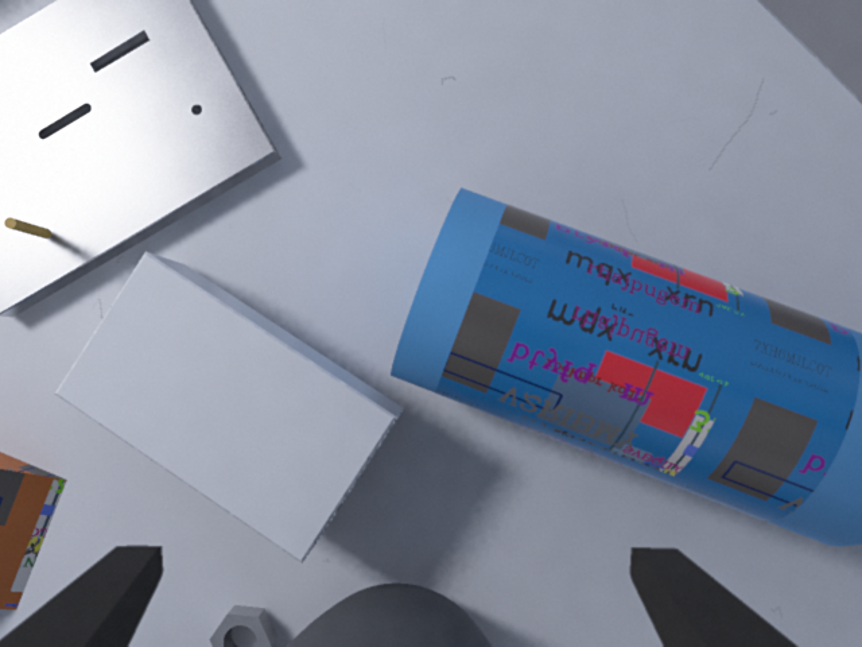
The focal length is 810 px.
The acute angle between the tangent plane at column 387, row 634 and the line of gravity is 3 degrees.
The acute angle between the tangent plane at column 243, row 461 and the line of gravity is 90 degrees.
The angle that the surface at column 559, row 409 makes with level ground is 44 degrees.
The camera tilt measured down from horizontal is 88 degrees.
